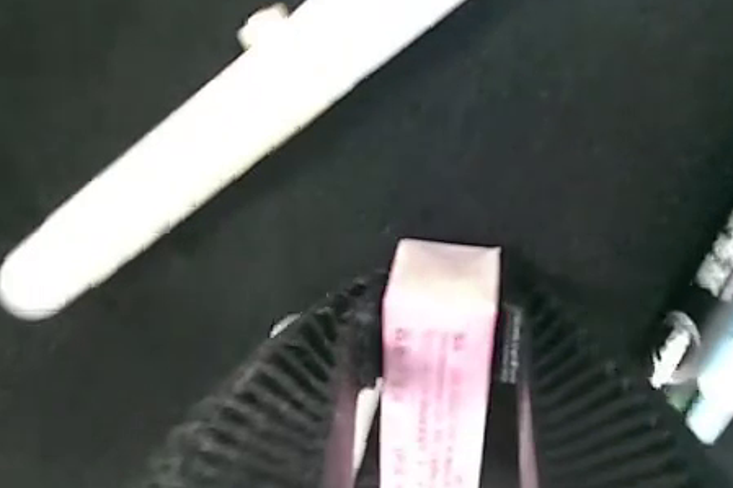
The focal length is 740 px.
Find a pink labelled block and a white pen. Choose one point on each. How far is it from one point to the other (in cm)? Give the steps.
Pink labelled block: at (436, 418), depth ≈ 12.3 cm
White pen: at (355, 46), depth ≈ 9.8 cm
Difference across the image ≈ 5.7 cm
Depth difference = 12.3 - 9.8 = 2.5 cm
Total distance = √(difference across the image² + depth difference²) = √(5.7² + 2.5²) = 6.2 cm
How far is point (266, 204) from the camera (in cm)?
12.0
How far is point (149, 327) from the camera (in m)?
0.133
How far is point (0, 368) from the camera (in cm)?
14.0
